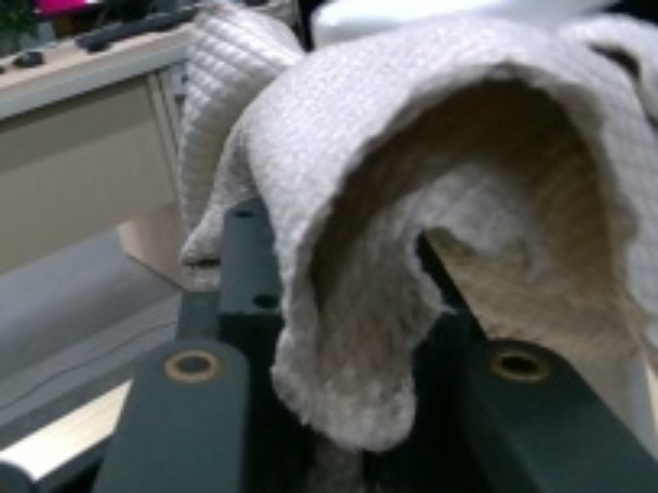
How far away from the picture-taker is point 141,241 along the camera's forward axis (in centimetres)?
224.8

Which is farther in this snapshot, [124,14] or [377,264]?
[124,14]

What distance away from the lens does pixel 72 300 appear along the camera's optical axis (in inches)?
85.36

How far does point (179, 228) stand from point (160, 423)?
1.92 metres

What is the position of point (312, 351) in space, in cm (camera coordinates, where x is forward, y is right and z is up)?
(7.4, -0.2, -1.1)

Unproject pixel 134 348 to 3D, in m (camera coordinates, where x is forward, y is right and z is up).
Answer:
(1.866, -0.525, -0.275)

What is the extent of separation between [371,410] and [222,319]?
19mm

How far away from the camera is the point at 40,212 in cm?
161.1

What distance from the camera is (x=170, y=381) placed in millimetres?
69

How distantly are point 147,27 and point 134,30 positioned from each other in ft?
0.15

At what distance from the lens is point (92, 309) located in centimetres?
209.3

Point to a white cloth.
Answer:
(523, 189)

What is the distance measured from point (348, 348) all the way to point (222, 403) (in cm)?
1.6

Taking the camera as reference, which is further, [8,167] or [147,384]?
[8,167]

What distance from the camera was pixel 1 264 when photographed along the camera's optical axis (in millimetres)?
1591

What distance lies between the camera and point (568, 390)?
0.235ft

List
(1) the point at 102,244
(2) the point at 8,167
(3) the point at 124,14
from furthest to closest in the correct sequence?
1. (1) the point at 102,244
2. (3) the point at 124,14
3. (2) the point at 8,167

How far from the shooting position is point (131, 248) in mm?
2362
